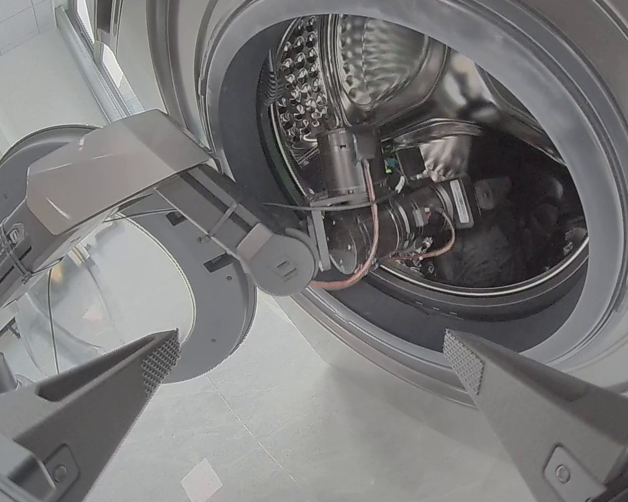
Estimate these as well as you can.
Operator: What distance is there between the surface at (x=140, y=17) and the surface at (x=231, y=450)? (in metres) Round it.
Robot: 0.78
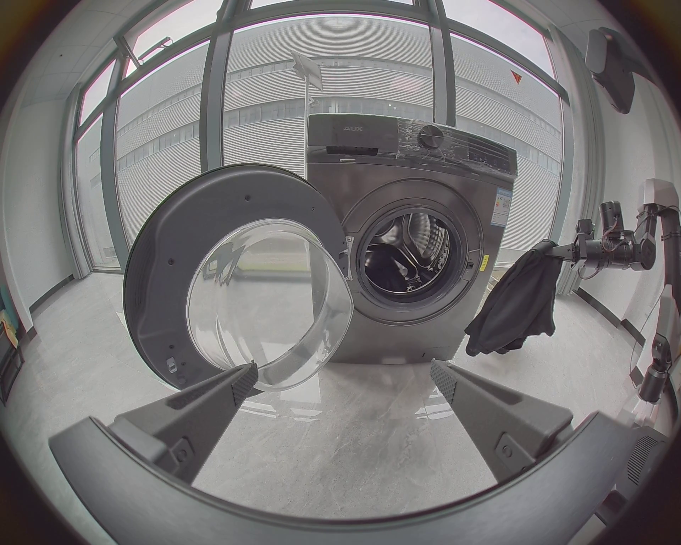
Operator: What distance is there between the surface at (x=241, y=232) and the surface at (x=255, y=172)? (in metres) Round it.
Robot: 0.09
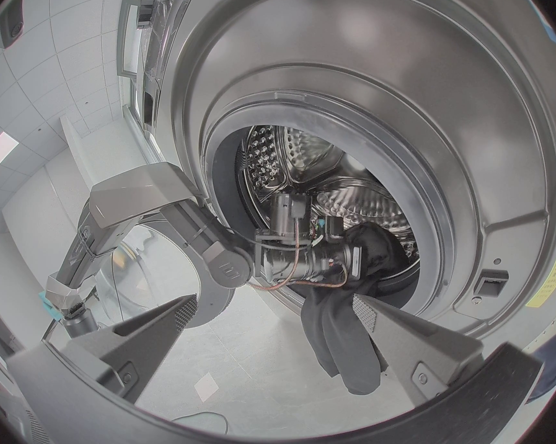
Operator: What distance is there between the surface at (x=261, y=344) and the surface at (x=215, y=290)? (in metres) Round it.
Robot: 0.35
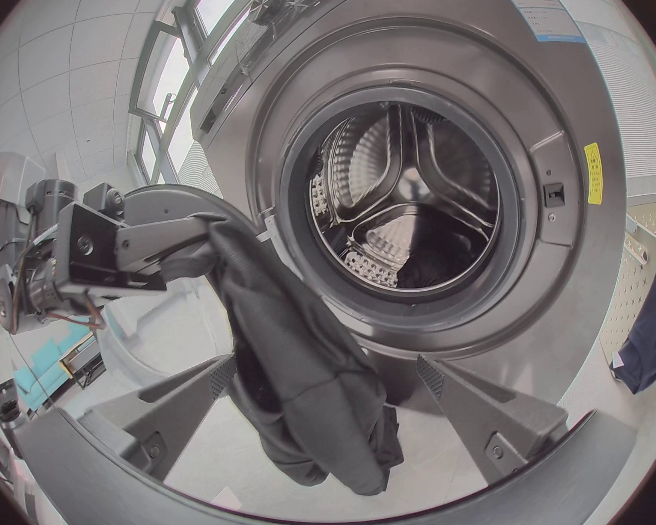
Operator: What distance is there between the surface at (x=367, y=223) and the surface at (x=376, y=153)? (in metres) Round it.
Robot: 0.20
